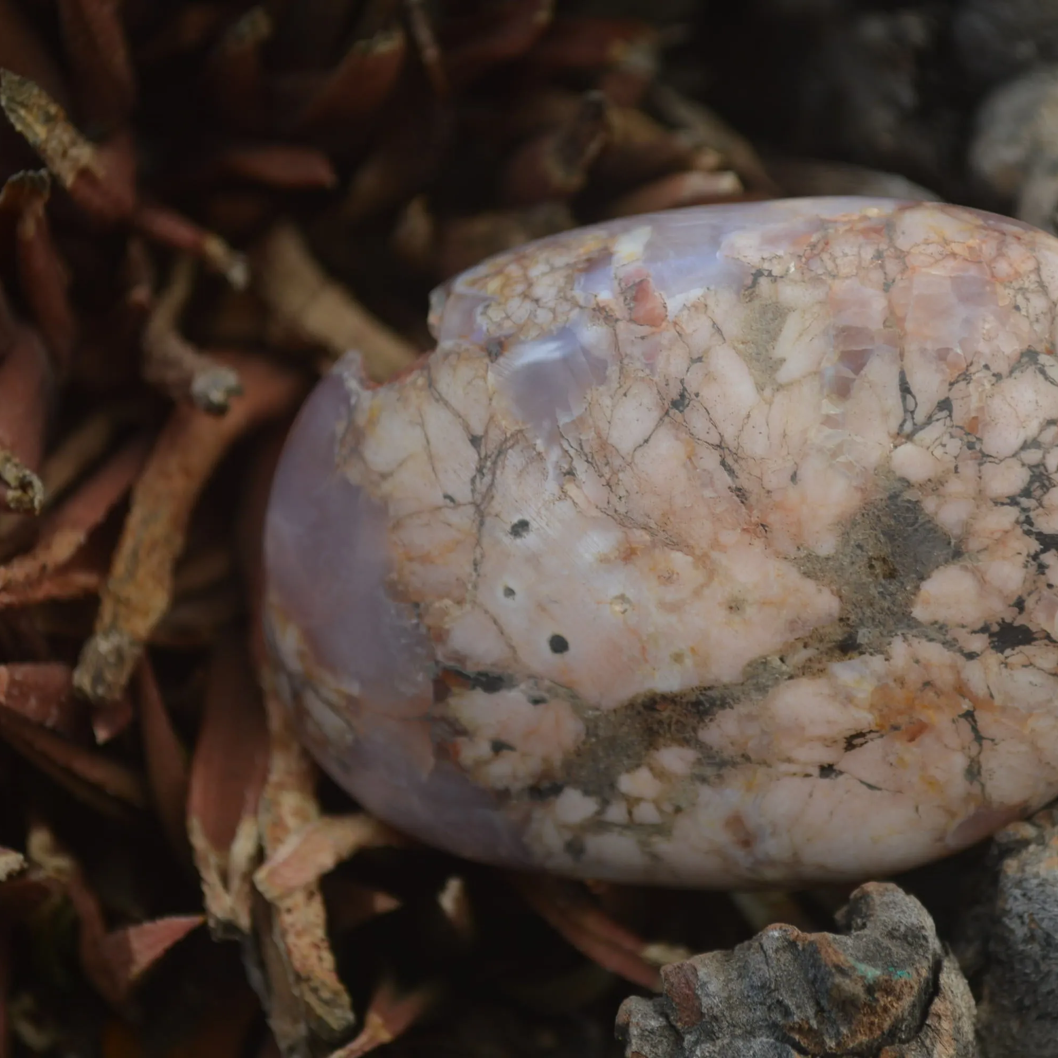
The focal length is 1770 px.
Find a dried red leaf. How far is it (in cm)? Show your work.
Position in the image: (169, 519)
Opposite edges: (80, 691), (255, 360)
Apparent size = sqrt((255 - 80)^2 + (691 - 360)^2) = 374 px
Physical size: about 2.5 cm
Depth = focal length * physical size / apparent size = 1770 * 2.5 / 374 = 11.8 cm
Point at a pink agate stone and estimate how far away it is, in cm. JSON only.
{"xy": [751, 541], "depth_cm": 10.3}
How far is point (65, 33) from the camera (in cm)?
11.3
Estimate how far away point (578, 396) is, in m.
0.106
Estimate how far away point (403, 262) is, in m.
0.127
